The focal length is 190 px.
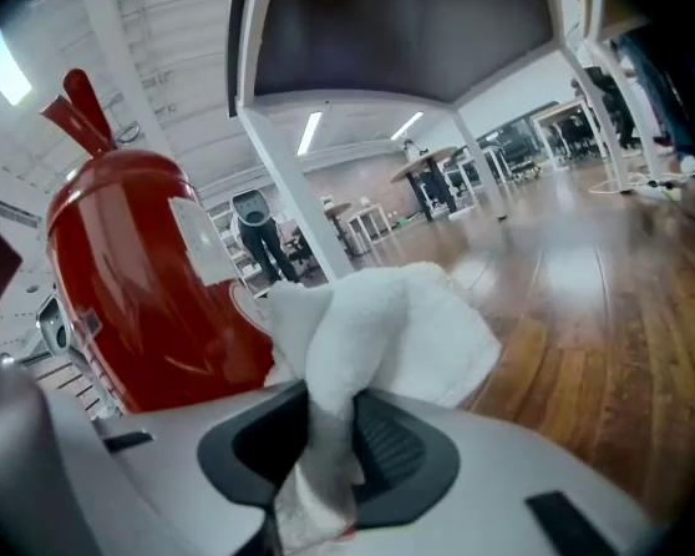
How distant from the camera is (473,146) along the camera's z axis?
0.84 m

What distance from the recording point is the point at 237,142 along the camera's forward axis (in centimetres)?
271.6

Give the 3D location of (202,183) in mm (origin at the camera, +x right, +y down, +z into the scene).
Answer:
(-3038, -2053, 3129)

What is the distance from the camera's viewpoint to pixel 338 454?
80mm

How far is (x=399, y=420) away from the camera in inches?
2.33

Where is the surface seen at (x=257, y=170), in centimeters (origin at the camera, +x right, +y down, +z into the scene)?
(-183.3, -226.2, 336.3)

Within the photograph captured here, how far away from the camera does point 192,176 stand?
8.944 ft

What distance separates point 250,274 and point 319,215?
11.195 ft

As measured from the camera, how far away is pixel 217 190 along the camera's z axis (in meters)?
3.18

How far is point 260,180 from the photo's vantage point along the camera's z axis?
3.72 metres

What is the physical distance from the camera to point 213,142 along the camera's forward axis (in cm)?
235.6
